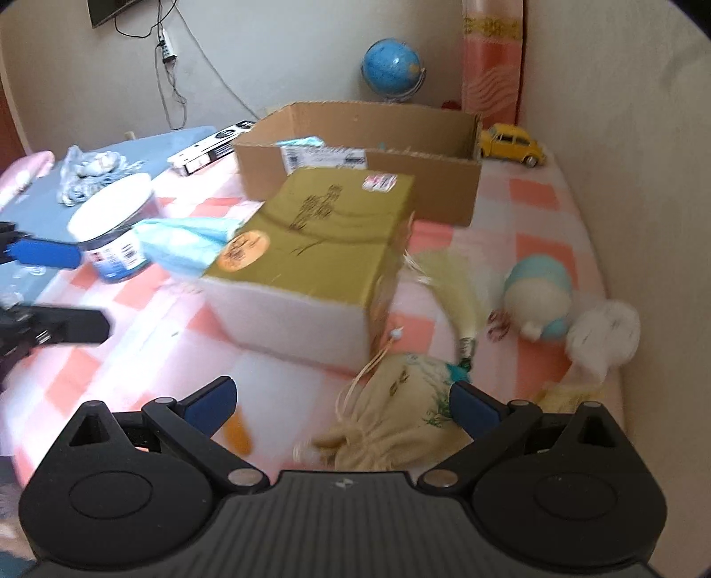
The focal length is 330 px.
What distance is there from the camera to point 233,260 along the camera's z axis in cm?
17.2

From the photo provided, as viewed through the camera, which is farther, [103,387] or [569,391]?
[103,387]

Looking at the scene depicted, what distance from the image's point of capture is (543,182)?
1.044 ft

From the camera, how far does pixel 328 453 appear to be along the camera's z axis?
156 millimetres

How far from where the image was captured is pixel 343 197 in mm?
201

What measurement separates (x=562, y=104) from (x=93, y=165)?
1.09 m

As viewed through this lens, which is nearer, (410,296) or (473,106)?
(410,296)

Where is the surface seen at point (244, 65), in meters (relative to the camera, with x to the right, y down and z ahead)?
(-0.434, -1.035, 1.114)

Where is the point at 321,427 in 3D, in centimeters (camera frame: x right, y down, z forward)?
(-1.2, 6.5, 16.8)

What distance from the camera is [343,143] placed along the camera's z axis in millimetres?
373

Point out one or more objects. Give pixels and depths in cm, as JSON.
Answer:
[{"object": "teal-and-cream plush toy", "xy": [540, 298], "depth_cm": 16.8}, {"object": "yellow toy car", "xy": [510, 142], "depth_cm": 33.9}, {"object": "white soft ball", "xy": [604, 334], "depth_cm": 14.9}, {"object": "gold tissue pack", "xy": [310, 249], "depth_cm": 17.0}, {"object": "open cardboard box", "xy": [359, 155], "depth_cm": 24.7}, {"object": "cream drawstring pouch", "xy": [395, 417], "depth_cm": 14.0}]

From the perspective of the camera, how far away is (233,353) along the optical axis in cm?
20.5

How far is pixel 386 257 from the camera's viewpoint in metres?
0.17

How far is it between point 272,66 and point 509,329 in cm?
141.5

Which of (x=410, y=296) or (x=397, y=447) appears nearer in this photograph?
(x=397, y=447)

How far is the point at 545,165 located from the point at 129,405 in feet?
1.68

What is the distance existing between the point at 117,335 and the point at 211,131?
0.84 m

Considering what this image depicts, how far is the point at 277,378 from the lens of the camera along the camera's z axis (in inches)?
7.49
